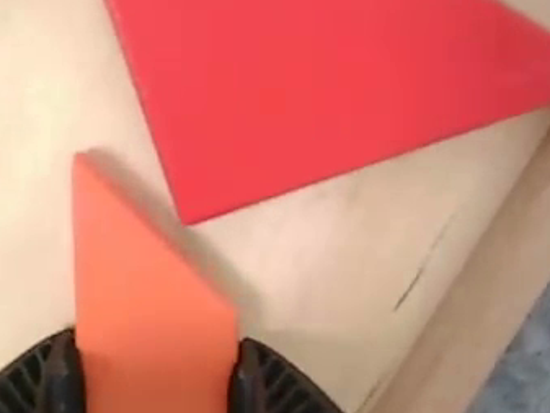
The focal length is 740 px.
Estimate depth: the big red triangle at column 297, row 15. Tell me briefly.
10.9 cm, roughly.
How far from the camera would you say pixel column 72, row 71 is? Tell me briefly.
The depth is 11.1 cm.
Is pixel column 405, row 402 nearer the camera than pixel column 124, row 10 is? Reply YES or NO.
NO.
